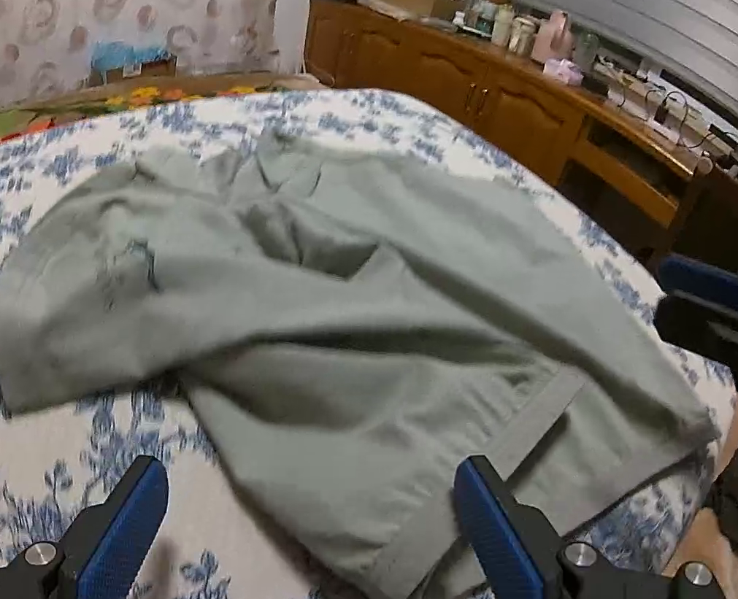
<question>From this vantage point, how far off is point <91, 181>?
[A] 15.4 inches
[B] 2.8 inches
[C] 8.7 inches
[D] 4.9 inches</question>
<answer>C</answer>
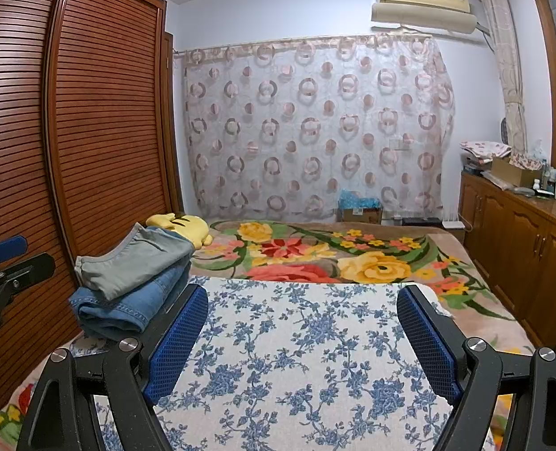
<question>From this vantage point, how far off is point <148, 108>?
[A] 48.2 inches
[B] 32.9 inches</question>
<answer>A</answer>
